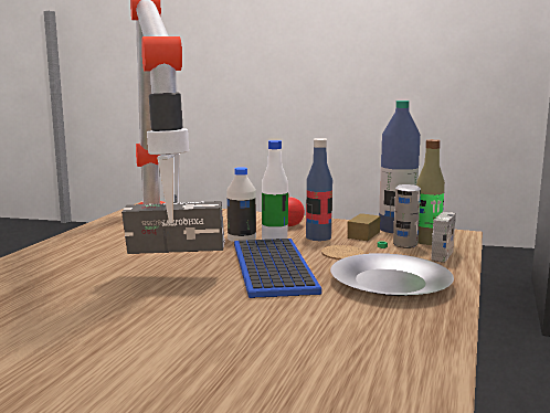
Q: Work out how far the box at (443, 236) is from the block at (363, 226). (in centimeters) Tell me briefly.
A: About 20 cm, straight-line.
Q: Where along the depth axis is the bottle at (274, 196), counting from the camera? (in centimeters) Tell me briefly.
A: Approximately 130 cm.
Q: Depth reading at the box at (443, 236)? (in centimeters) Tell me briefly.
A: I'd estimate 120 cm.
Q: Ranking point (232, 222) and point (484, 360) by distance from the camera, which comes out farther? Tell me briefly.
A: Point (484, 360) is further.
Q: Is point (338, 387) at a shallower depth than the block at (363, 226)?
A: Yes.
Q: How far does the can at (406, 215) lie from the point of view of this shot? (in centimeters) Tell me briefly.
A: The camera is 128 cm from the can at (406, 215).
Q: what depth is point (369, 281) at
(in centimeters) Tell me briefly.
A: About 110 cm from the camera.
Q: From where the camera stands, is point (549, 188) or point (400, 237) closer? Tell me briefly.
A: Should be point (400, 237).
